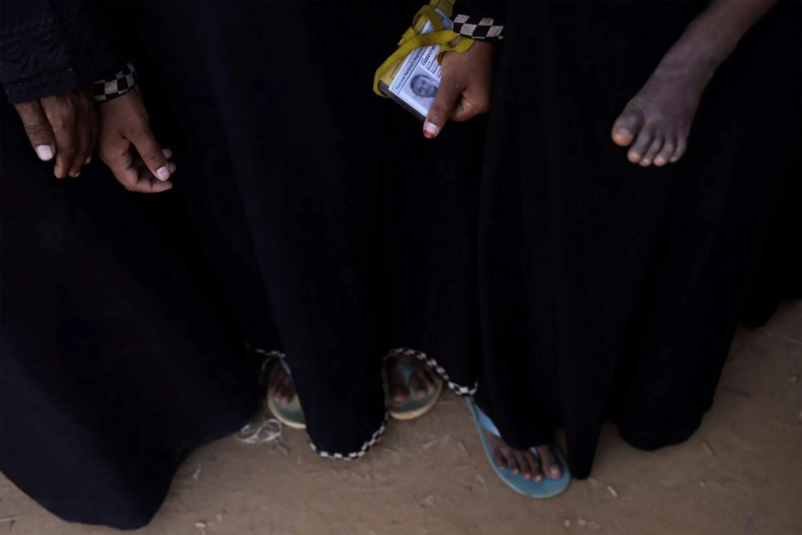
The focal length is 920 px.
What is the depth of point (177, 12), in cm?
109.1
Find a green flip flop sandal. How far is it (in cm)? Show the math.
Pixel: (289, 409)
Edge pixels: (274, 358), (293, 428)
Size in pixels = √((293 − 274)² + (428 − 358)²) = 73 px
Real size ≈ 12.4 cm
Depth = focal length × real size / size in pixels = 920 × 12.4 / 73 = 156.3 cm
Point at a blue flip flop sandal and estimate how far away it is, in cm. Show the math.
Pixel: (508, 475)
Edge pixels: (465, 400), (556, 495)
Size in pixels = √((556 − 465)² + (495 − 400)²) = 132 px
Real size ≈ 21.0 cm
Depth = focal length × real size / size in pixels = 920 × 21.0 / 132 = 146.4 cm
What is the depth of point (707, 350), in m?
1.329
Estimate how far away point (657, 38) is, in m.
0.991
